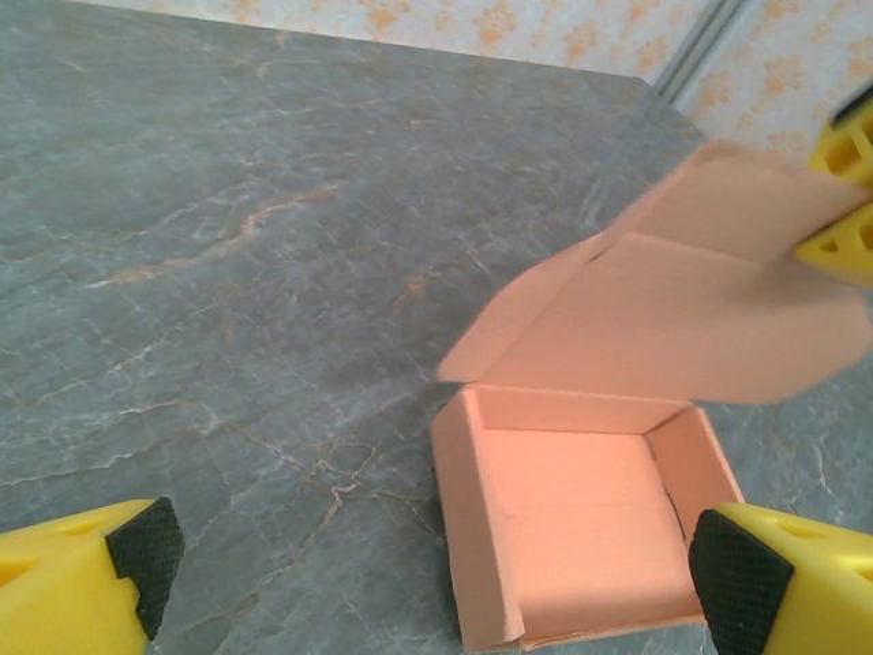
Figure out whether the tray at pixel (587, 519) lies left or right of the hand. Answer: right
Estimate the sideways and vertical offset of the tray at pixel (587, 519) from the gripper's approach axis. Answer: 7.9 centimetres right, 13.9 centimetres down
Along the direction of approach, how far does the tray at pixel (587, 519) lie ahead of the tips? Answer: roughly 14.0 centimetres
